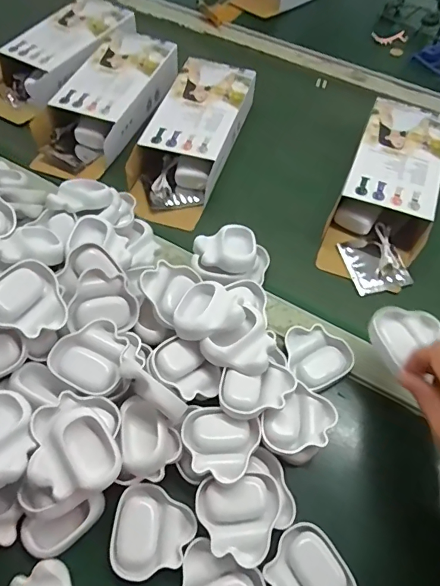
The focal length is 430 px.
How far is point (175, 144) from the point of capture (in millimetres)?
498

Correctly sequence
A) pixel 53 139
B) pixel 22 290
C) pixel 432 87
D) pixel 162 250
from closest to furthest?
pixel 22 290 < pixel 162 250 < pixel 53 139 < pixel 432 87

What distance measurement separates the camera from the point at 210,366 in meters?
0.39

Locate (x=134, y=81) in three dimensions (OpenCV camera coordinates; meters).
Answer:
(-0.109, -0.271, 0.546)

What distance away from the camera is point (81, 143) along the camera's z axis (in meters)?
0.55

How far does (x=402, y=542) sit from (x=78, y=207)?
1.438ft

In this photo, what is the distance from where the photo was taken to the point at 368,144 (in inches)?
19.70

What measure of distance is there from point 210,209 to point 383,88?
343 mm

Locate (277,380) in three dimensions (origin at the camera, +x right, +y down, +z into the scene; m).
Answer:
(0.050, 0.075, 0.367)

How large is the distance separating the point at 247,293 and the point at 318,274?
0.517 ft

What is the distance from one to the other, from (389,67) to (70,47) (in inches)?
19.55

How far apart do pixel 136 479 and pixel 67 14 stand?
631 mm

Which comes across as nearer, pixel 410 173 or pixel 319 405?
pixel 319 405

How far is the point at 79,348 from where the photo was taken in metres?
0.37

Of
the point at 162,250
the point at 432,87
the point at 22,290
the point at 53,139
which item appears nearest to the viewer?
the point at 22,290

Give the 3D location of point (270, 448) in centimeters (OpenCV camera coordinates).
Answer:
(4.1, 12.5, 34.4)

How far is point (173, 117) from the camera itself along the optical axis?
517 mm

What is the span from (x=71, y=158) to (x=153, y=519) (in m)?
0.43

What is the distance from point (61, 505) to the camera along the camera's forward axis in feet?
1.03

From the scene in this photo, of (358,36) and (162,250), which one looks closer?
(162,250)

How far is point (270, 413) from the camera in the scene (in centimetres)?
35.6

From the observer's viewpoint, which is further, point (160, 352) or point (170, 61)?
point (170, 61)

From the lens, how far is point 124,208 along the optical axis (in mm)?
487
